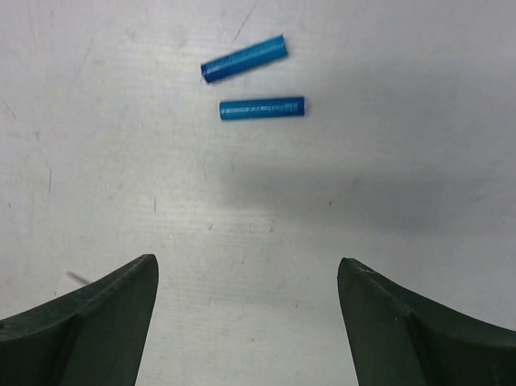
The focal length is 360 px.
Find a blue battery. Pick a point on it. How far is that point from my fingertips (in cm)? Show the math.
Where the fingertips would meet: at (246, 264), depth ≈ 14.9 cm
Blue battery: at (260, 54), depth ≈ 17.3 cm
Ahead = object depth - fingertip depth = 17.3 - 14.9 = 2.4 cm
Right of the fingertips ≈ 0.6 cm
Down from the fingertips ≈ -9.8 cm
Distance = √(ahead² + right² + down²) = √(2.4² + 0.6² + (-9.8)²) = 10.1 cm
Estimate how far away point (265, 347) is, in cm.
23.8
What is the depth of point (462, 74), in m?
0.170
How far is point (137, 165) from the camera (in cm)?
20.8
